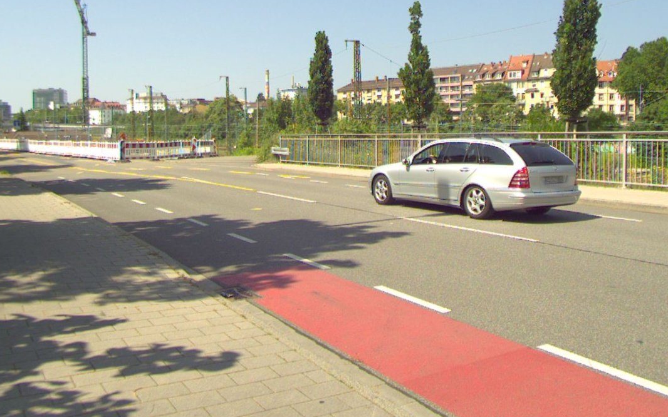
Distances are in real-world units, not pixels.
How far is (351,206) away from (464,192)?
79.3 inches

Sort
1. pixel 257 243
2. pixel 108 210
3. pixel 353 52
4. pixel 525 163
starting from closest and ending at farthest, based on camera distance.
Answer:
pixel 257 243 < pixel 525 163 < pixel 108 210 < pixel 353 52

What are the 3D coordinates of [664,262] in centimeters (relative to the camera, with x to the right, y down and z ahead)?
(342, 53, 668)

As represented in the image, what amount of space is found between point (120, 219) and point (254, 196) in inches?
132

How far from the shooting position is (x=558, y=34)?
1774 centimetres

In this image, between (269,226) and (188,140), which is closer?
(269,226)

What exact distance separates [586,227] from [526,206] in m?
2.34

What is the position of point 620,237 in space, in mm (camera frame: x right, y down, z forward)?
(3639, 339, 8143)

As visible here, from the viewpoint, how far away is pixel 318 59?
29.6m

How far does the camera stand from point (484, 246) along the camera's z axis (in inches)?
302

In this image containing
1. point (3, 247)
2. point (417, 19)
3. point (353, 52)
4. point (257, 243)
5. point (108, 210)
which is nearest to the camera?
point (3, 247)

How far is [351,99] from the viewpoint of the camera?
5969cm

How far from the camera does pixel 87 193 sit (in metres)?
14.3

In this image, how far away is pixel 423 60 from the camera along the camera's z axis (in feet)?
76.8

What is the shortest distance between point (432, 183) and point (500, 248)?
4.38 m

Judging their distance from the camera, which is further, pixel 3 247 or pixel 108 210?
pixel 108 210

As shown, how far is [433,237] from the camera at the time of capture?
318 inches

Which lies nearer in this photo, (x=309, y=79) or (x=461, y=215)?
(x=461, y=215)

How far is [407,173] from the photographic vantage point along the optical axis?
40.6ft

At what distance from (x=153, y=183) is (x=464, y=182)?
8928 millimetres

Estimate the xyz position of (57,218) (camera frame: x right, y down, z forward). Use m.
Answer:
(-4.22, 0.15, 9.27)

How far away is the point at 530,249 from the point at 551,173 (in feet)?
9.57

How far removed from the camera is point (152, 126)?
34.5 meters
